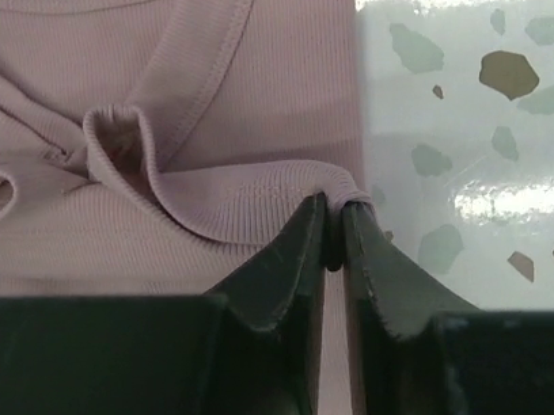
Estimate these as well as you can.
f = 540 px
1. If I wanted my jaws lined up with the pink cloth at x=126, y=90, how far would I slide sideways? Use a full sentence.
In the left-right direction, the pink cloth at x=126, y=90 is displaced from the claw by 74 mm left.
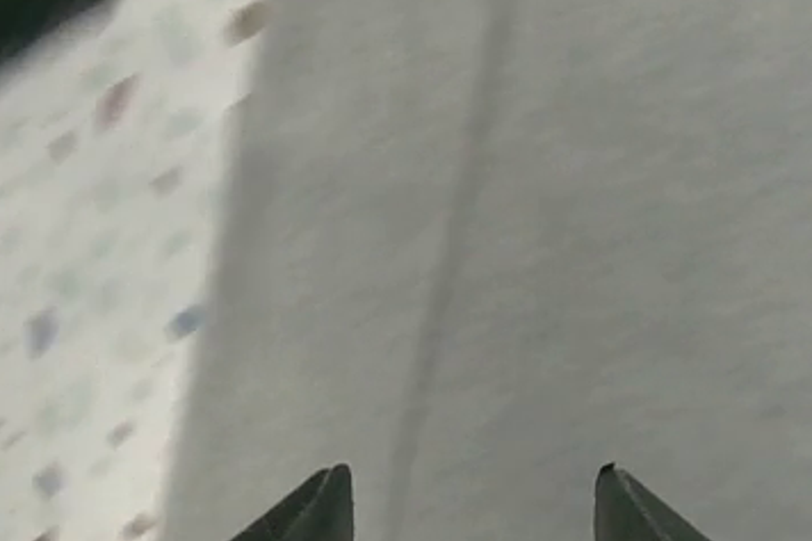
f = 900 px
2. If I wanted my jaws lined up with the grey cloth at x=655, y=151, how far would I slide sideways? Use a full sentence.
In the left-right direction, the grey cloth at x=655, y=151 is displaced from the claw by 64 mm right.
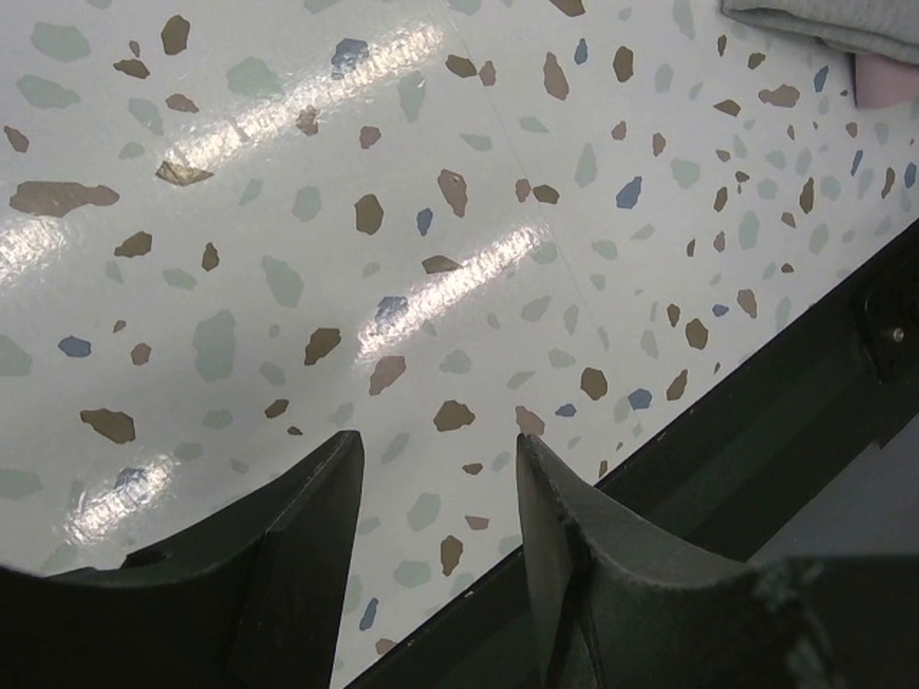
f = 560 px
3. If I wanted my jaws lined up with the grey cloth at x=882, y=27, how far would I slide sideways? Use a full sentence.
In the left-right direction, the grey cloth at x=882, y=27 is displaced from the claw by 231 mm right.
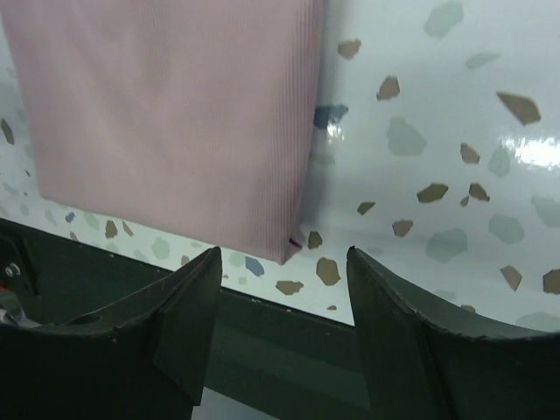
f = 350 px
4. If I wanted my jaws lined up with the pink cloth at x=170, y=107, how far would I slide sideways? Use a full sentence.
In the left-right direction, the pink cloth at x=170, y=107 is displaced from the claw by 64 mm left.
